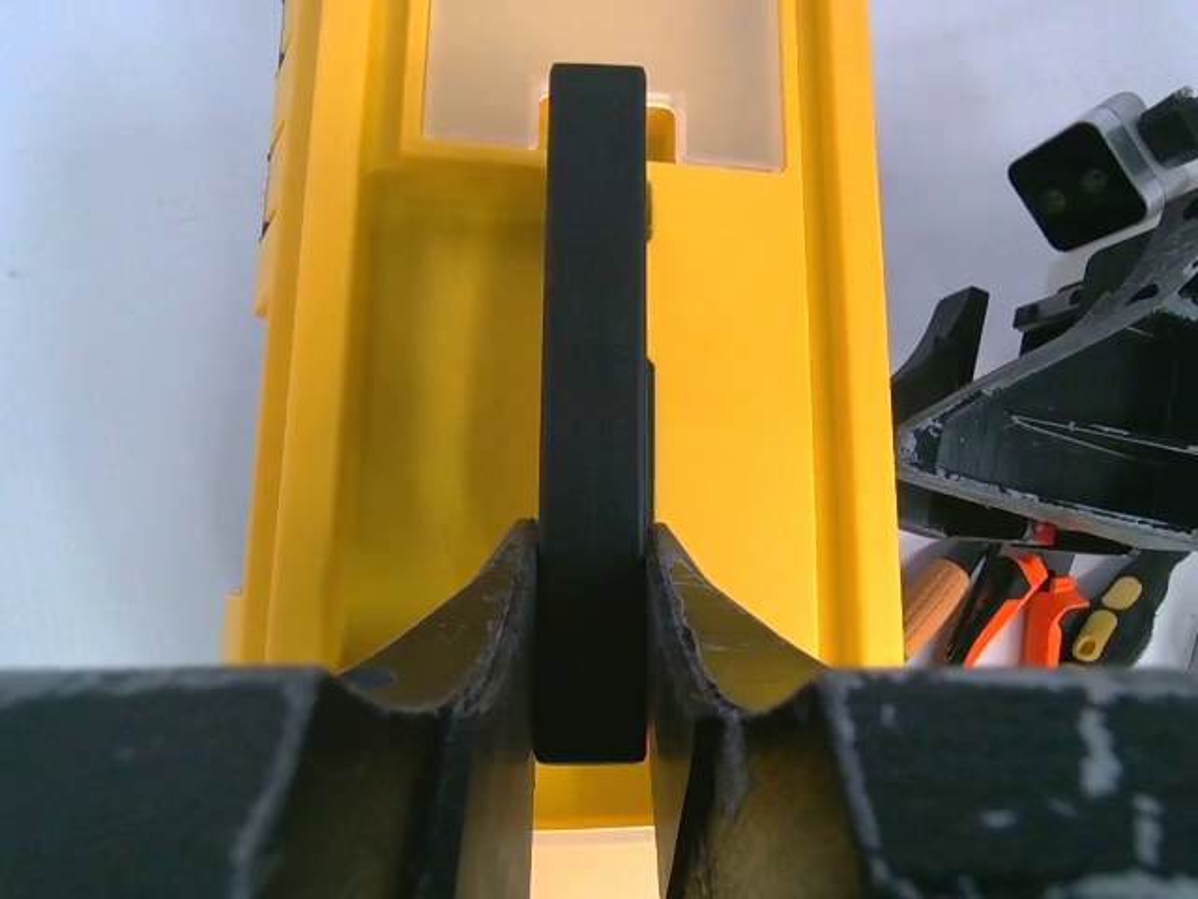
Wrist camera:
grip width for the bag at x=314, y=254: Bag not visible
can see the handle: True
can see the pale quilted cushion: False
